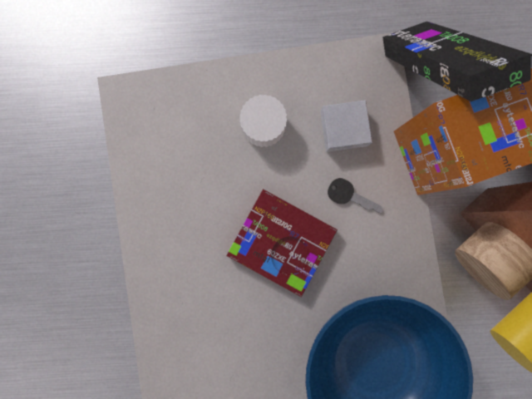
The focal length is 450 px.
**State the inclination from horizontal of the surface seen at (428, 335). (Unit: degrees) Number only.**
50

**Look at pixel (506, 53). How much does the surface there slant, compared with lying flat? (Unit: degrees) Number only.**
56

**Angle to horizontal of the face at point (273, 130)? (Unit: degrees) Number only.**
0

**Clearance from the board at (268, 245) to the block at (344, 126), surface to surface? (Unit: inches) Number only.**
2

